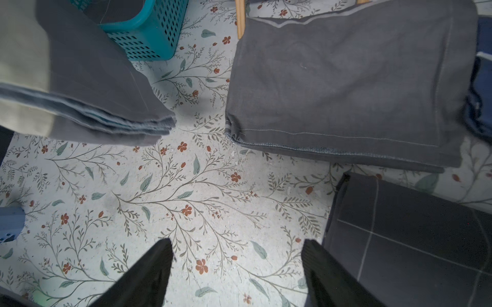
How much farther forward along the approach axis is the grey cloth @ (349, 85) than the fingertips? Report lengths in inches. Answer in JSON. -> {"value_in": 7.0}
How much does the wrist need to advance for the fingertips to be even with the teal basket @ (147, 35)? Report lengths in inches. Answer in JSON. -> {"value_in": 10.5}
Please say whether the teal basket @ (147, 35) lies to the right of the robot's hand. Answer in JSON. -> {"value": false}
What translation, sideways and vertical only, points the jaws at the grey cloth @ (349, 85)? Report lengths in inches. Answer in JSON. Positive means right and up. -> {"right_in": 5.6, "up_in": 2.3}
